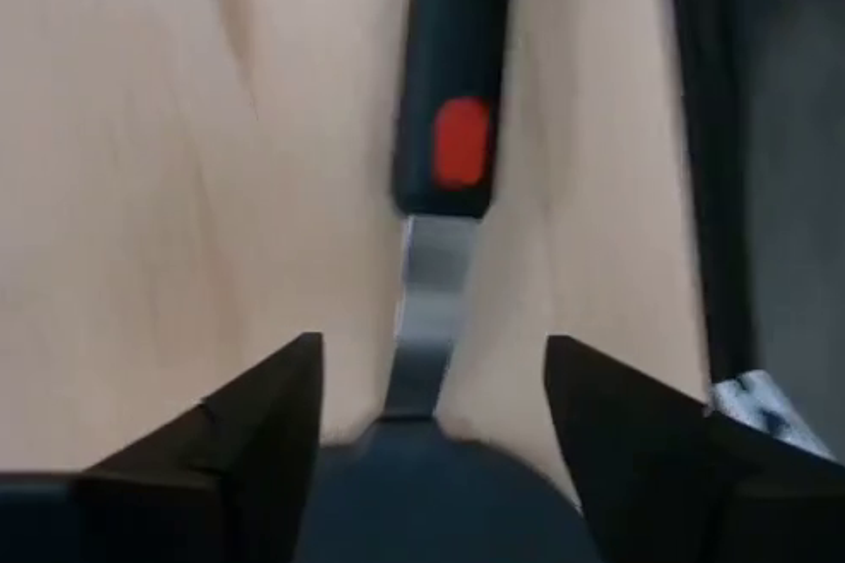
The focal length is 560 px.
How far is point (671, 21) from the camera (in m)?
0.17
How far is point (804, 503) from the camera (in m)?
0.05
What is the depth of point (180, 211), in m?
0.14
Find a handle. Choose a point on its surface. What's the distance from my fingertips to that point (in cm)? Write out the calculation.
Where the fingertips would meet: at (435, 368), depth: about 11.0 cm
Handle: at (450, 106), depth: about 13.5 cm
Ahead = object depth - fingertip depth = 13.5 - 11.0 = 2.5 cm
Right of the fingertips: about 0.6 cm
Down from the fingertips: about -5.9 cm
Distance = sqrt(ahead^2 + right^2 + down^2) = sqrt(2.5^2 + 0.6^2 + (-5.9)^2) = 6.4 cm
